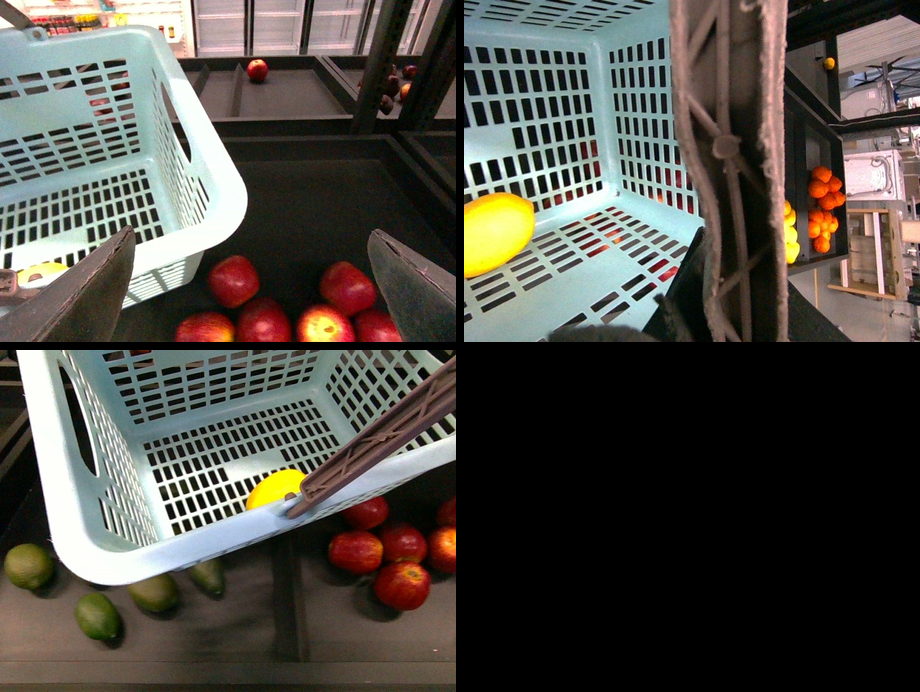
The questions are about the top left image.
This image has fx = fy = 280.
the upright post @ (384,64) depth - 69.3 centimeters
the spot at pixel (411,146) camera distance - 73.8 centimeters
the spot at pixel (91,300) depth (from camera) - 7.2 centimeters
